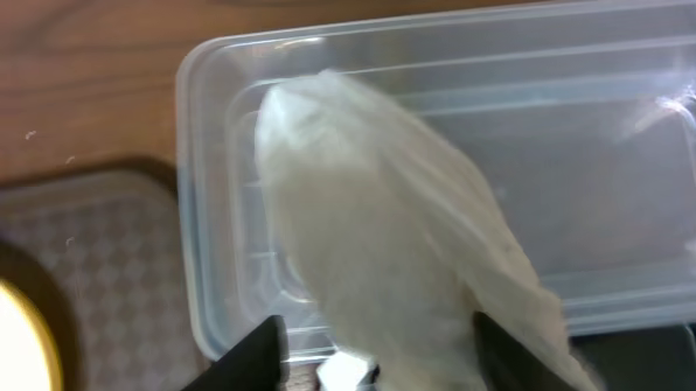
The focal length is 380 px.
the yellow plate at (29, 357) left-right relation to gripper: Left
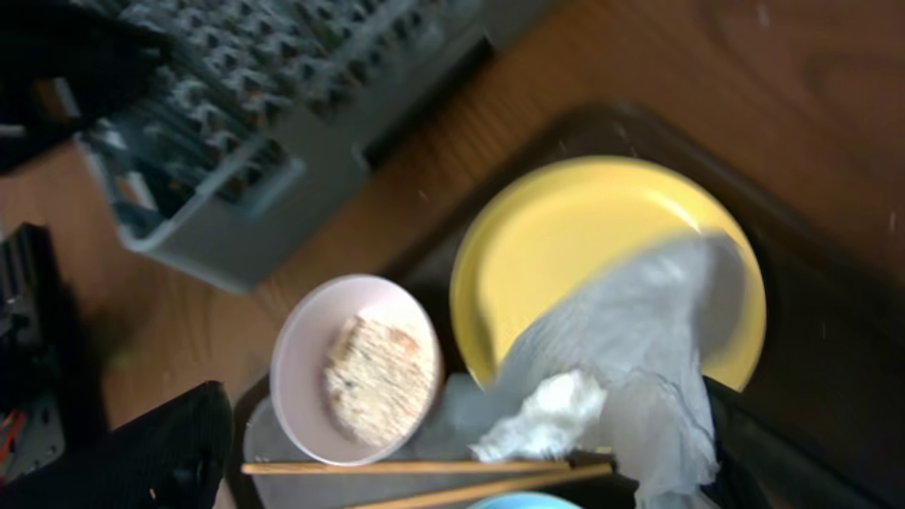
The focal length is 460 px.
the black tray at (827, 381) left-right relation to gripper: Right
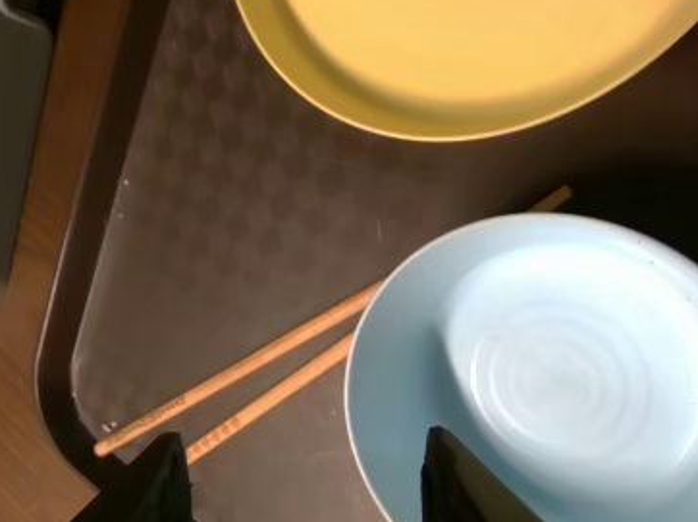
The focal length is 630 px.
the white bowl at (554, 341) left-right relation to gripper: Right
